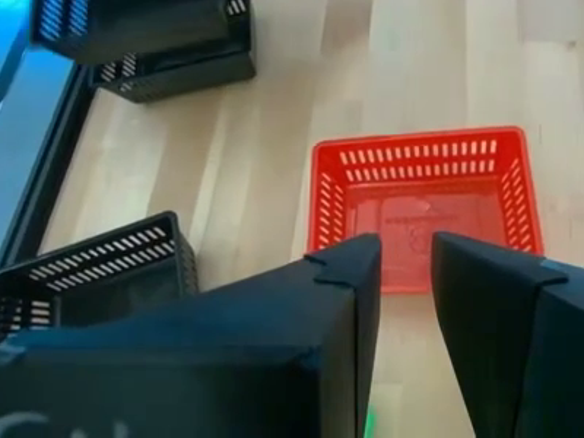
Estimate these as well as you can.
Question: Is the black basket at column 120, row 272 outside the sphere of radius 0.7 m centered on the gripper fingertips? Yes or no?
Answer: No

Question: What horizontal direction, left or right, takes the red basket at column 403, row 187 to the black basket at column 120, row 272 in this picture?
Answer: Left

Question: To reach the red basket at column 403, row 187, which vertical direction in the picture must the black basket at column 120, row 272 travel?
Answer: Up

